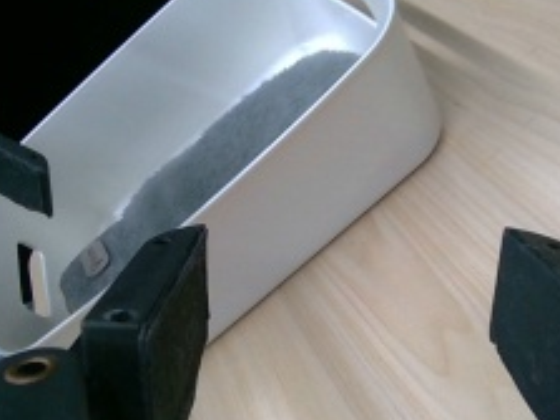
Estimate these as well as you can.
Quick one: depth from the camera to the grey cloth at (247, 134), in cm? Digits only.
31.7
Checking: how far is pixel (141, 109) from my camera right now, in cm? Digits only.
42.8
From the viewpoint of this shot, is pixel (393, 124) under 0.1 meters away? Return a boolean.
False
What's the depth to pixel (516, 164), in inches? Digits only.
11.3
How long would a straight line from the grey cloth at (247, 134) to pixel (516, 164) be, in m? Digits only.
0.149
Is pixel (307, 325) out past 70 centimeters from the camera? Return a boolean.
False
